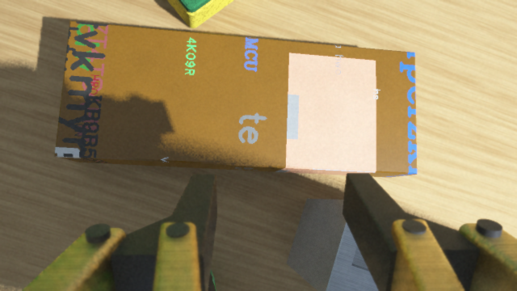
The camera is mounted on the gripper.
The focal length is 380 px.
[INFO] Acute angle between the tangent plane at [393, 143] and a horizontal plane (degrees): 0
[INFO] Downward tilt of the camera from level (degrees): 80
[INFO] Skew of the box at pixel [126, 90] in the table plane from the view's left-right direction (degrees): 2
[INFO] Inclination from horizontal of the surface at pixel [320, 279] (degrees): 90
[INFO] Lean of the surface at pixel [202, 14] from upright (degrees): 1
